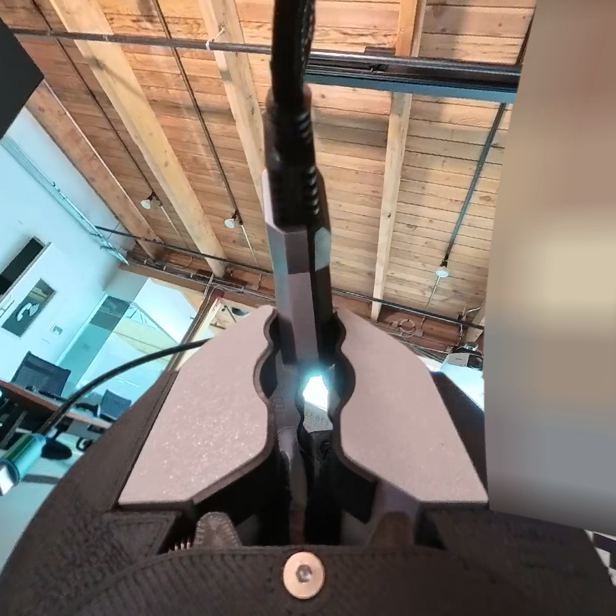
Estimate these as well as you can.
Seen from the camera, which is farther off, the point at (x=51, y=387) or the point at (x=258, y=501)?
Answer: The point at (x=51, y=387).
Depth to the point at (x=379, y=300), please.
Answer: Somewhere near 4.12m.
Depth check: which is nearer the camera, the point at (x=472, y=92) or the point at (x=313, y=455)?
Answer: Going with the point at (x=313, y=455).
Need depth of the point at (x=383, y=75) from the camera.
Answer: Close to 2.09m.
